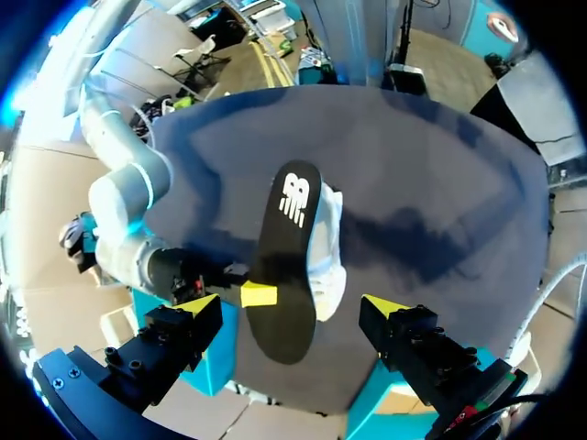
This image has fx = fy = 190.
Input: Farther one, the spot at (x=204, y=190) or the spot at (x=276, y=77)?
Output: the spot at (x=276, y=77)
Input: Can you tell me which is farther away, the spot at (x=171, y=298) or the spot at (x=199, y=107)?
Output: the spot at (x=199, y=107)
Input: The spot at (x=314, y=188) and the spot at (x=282, y=391): which is further from the camera?
Output: the spot at (x=282, y=391)
